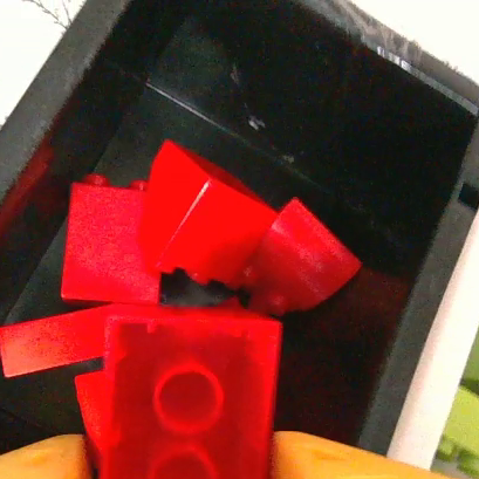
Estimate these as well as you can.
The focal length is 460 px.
<question>Where is the red two-stud brick at (189, 376) vertically relative to where my hand is pointing, in the wrist camera image?</question>
<answer>up 2.4 centimetres</answer>
<question>The red two-stud brick at (189, 376) is how far from the camera?</question>
<answer>7.8 centimetres</answer>
